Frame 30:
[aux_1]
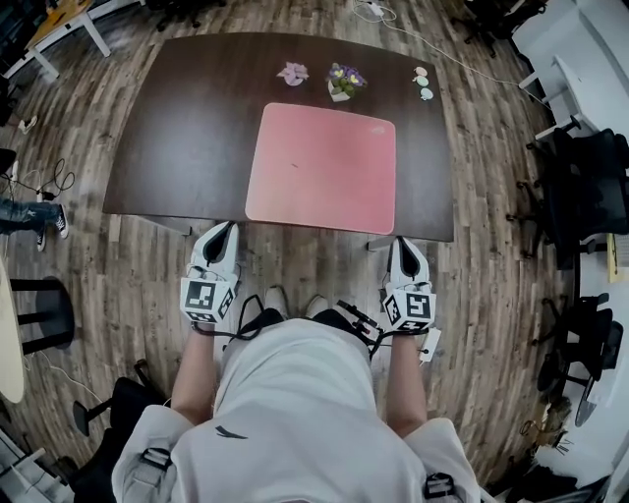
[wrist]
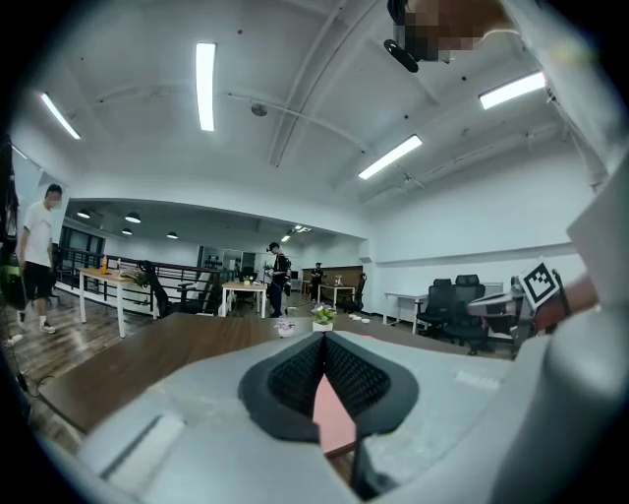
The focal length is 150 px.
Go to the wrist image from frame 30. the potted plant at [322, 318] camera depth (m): 0.6
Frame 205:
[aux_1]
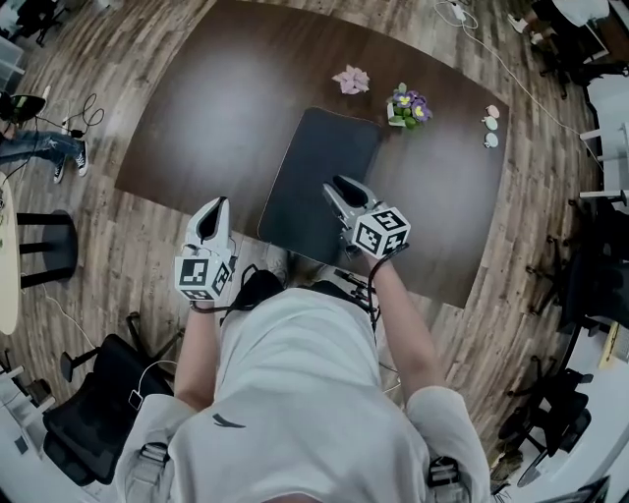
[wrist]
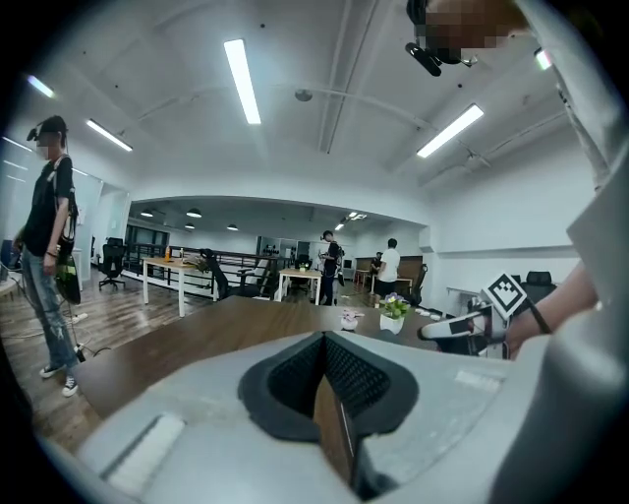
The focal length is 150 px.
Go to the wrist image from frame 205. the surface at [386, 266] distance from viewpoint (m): 3.0
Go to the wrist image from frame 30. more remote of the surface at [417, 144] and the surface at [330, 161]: surface at [330, 161]
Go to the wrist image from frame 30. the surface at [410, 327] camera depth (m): 2.6
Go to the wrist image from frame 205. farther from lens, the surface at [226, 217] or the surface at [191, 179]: surface at [226, 217]
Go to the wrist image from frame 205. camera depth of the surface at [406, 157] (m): 2.3
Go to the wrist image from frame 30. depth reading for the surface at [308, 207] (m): 3.1
